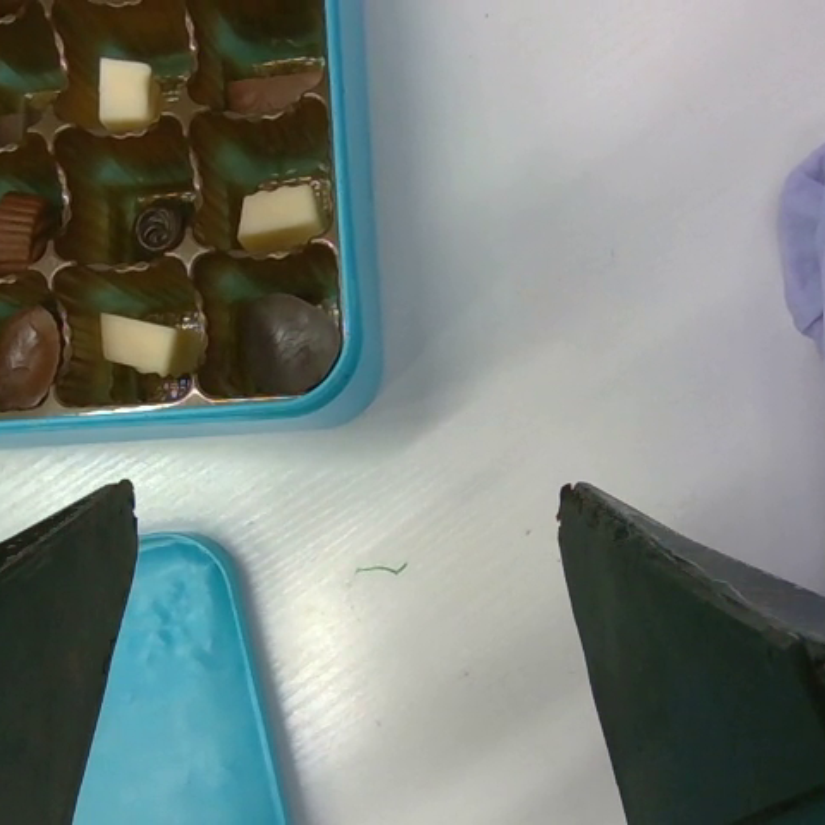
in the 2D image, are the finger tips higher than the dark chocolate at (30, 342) No.
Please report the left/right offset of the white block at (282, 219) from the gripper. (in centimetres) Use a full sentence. The TCP must translate sideways to align with the white block at (282, 219), by 2.0 centimetres left.
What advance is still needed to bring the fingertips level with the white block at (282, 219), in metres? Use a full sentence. The remaining forward travel before the fingers are even with the white block at (282, 219) is 0.111 metres.
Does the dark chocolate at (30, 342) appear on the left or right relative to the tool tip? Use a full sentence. Relative to the end effector, the dark chocolate at (30, 342) falls on the left.
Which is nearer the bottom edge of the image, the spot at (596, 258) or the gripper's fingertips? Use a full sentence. The gripper's fingertips are closer to the bottom edge than the spot at (596, 258).
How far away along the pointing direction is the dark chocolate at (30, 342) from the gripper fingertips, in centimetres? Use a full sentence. The dark chocolate at (30, 342) lies ahead of the gripper tips, along the gripper axis, by 8.8 centimetres.
